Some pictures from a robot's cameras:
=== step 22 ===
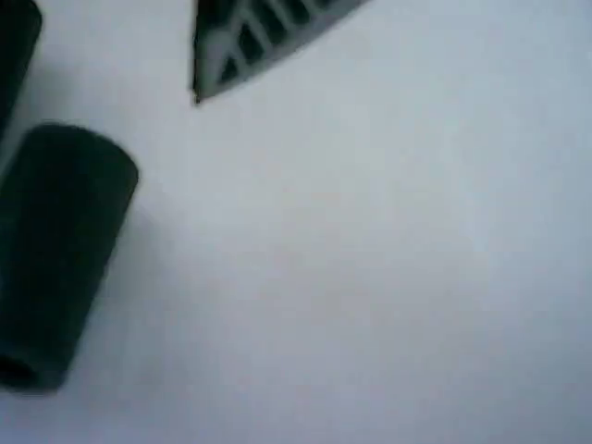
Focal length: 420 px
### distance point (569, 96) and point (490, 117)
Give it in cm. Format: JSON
{"answer_cm": 2.8}

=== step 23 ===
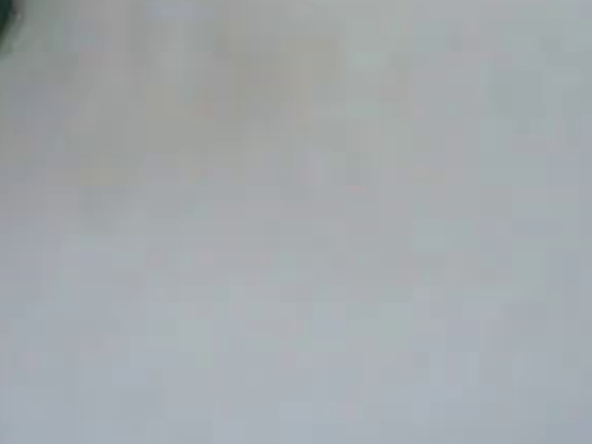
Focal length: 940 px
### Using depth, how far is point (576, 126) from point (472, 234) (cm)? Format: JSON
{"answer_cm": 2.6}

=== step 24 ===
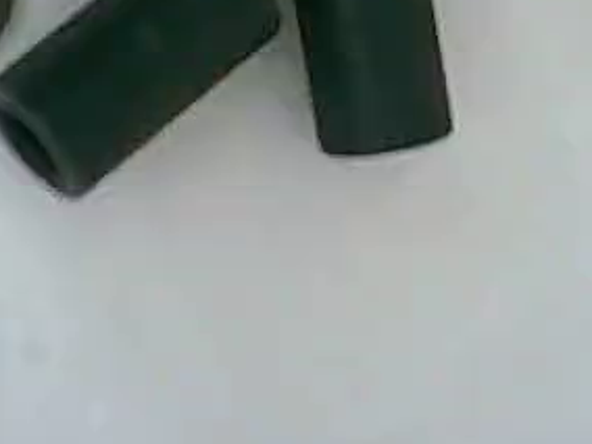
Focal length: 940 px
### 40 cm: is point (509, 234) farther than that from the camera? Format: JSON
{"answer": false}

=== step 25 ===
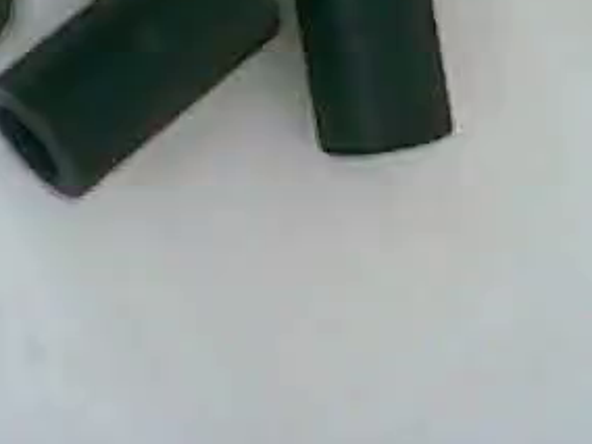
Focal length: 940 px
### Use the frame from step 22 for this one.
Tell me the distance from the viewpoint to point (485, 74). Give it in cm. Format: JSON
{"answer_cm": 15.5}

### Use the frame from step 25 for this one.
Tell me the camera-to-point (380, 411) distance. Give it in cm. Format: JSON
{"answer_cm": 26.5}

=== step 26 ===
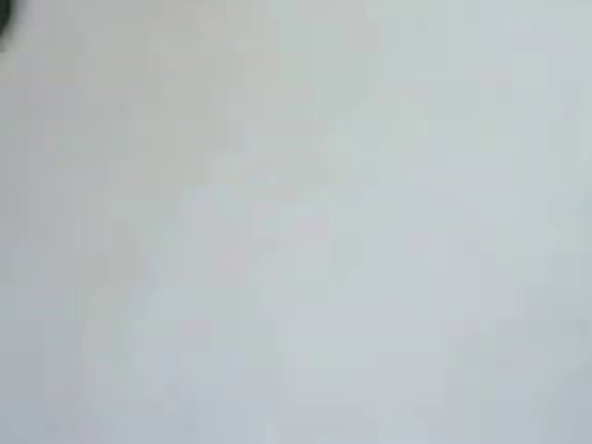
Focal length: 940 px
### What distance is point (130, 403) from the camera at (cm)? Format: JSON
{"answer_cm": 24.2}

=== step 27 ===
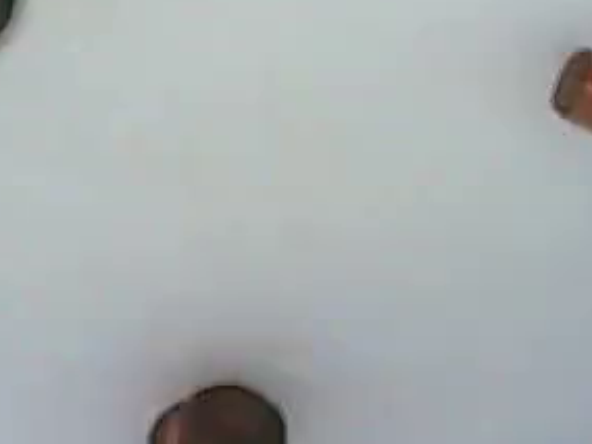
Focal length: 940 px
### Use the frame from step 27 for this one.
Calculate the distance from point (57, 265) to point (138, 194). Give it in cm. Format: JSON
{"answer_cm": 2.5}

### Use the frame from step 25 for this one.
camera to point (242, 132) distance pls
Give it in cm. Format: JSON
{"answer_cm": 26.7}

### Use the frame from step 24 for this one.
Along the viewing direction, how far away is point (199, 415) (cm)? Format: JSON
{"answer_cm": 27.6}

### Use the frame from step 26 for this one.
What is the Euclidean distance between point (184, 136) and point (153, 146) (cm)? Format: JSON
{"answer_cm": 0.9}

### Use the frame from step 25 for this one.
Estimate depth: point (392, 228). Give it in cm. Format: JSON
{"answer_cm": 26.0}

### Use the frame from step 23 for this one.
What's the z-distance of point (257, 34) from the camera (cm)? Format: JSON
{"answer_cm": 14.3}

